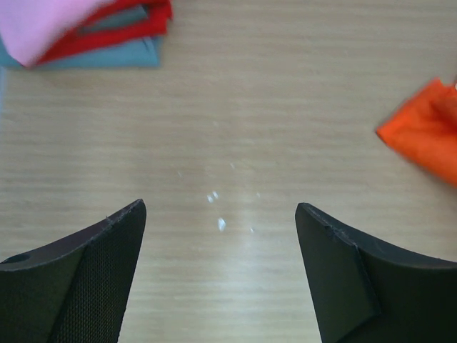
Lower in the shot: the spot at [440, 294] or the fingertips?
The spot at [440, 294]

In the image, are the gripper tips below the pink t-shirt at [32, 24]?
Yes

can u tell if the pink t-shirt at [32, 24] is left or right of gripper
left

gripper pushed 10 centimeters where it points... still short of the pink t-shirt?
Yes

